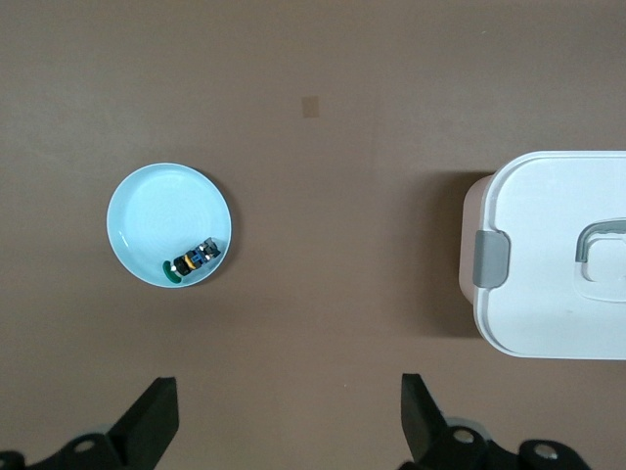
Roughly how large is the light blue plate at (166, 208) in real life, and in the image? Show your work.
True size ≈ 18.6 cm
Edges: (107, 225), (231, 225)
Size in the image = 231 - 107 = 124 px
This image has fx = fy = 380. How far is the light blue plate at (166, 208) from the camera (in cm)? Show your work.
Distance = focal length × true size / size in the image = 380 × 18.6 / 124 = 57.0 cm
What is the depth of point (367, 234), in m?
0.573
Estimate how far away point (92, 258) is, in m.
0.587
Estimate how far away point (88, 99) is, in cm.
55.4
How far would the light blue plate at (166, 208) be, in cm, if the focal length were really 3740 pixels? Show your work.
Distance = focal length × true size / size in the image = 3740 × 18.6 / 124 = 561.0 cm
